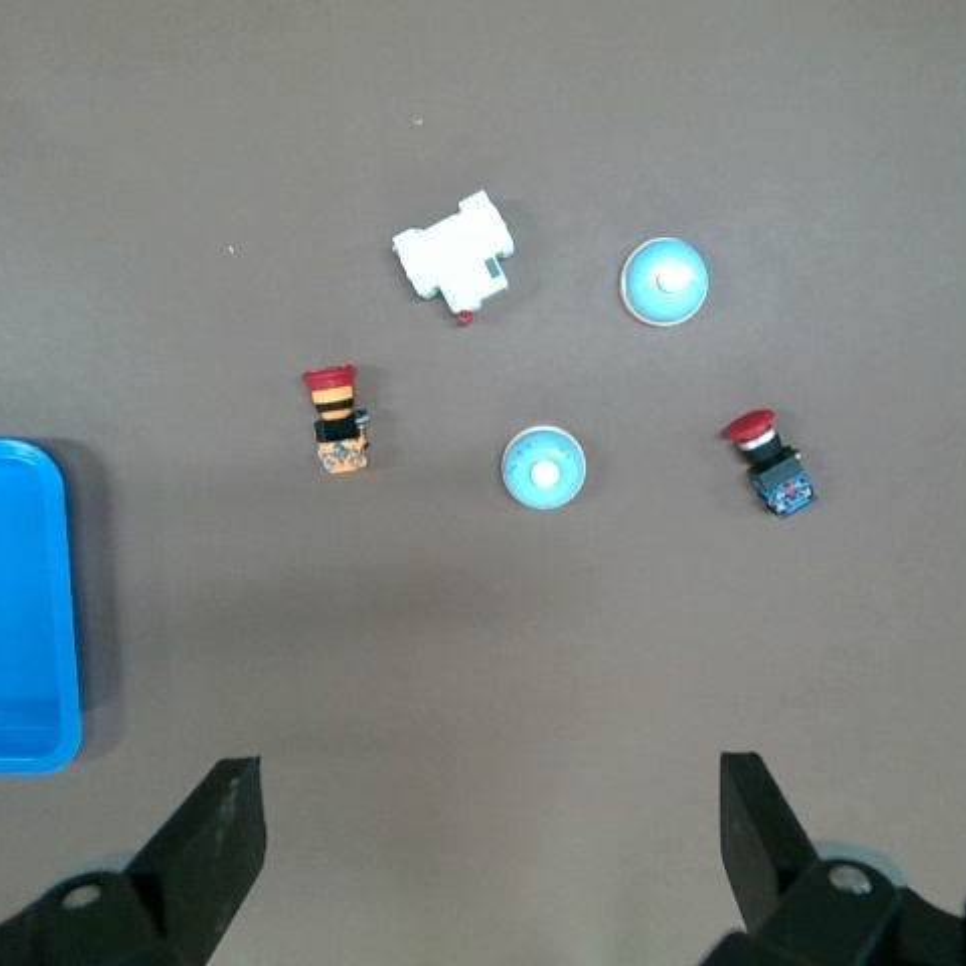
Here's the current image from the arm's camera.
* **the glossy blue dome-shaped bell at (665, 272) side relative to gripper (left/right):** Right.
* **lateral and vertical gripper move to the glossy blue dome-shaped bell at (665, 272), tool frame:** 0.10 m right; 0.16 m up.
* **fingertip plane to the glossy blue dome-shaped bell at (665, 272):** 0.40 m.
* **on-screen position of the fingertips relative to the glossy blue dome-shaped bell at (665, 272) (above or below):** Below.
